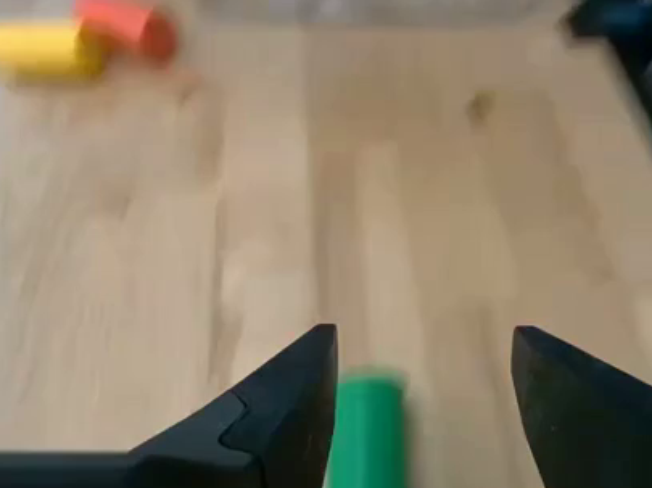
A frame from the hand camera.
Prompt: Say the move that gets the fingers lined up with the green cylinder at (x=369, y=461).
Response: Roughly 13mm left and 69mm down.

Prompt: would 100mm of forward travel leave the gripper short of the green cylinder at (x=369, y=461)
Response: no

